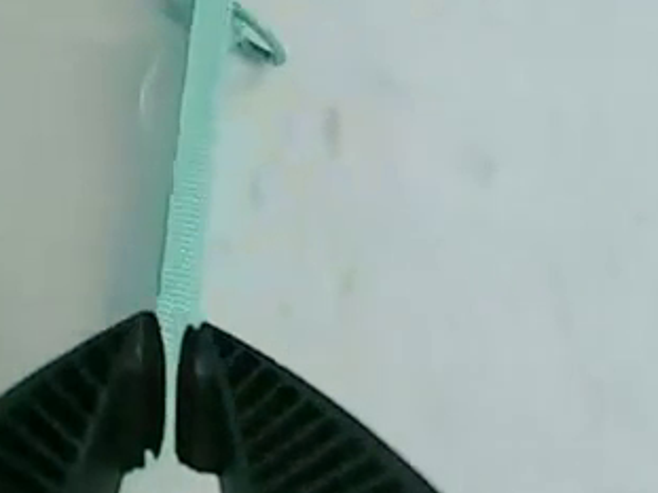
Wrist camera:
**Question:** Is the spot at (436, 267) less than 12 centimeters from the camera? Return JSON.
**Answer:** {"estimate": false}

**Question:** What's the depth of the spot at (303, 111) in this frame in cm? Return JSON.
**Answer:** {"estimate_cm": 28.8}

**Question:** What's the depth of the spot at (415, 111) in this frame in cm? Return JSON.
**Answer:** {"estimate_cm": 30.0}

